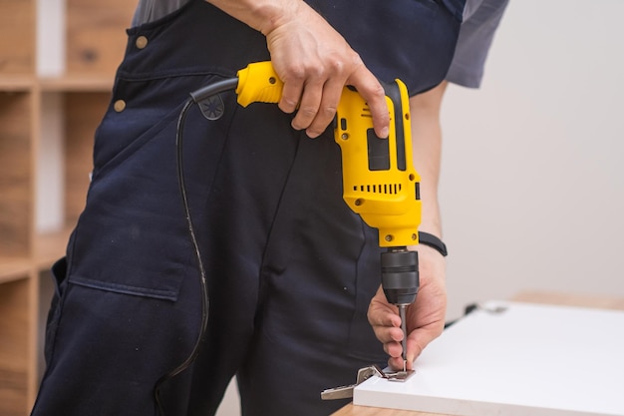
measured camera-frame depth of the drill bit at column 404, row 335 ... 1557mm.
